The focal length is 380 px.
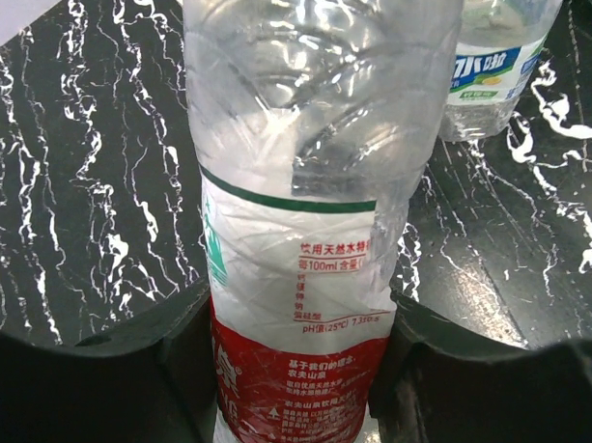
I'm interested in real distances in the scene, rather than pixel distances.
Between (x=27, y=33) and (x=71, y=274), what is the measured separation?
399 millimetres

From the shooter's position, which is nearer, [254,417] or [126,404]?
[126,404]

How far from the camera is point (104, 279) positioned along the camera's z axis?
1.471 ft

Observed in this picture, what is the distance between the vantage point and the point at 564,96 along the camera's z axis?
324mm

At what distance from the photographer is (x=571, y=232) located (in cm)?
30.5

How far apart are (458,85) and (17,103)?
0.613 meters

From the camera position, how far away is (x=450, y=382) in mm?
59

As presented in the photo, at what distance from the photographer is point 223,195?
0.071 m

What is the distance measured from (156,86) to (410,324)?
480 mm

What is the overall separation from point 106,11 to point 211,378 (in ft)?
1.951

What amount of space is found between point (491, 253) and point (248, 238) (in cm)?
30.7

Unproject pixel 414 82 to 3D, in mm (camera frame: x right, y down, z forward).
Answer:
(21, -25, 67)

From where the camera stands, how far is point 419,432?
0.075m

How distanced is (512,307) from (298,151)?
0.314m

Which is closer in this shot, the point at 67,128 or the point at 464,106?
the point at 464,106

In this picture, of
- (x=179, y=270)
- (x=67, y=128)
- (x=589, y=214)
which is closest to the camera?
(x=589, y=214)

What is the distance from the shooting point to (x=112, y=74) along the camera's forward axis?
0.505 metres

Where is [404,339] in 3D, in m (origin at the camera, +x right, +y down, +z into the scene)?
(0.024, 0.027, 0.085)

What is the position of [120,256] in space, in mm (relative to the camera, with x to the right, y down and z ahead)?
(-209, 41, 447)

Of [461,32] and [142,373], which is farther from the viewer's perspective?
[461,32]

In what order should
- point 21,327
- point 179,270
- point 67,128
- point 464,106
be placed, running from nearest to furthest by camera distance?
point 464,106 → point 179,270 → point 21,327 → point 67,128

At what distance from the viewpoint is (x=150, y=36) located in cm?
49.5

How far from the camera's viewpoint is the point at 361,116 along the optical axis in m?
0.065
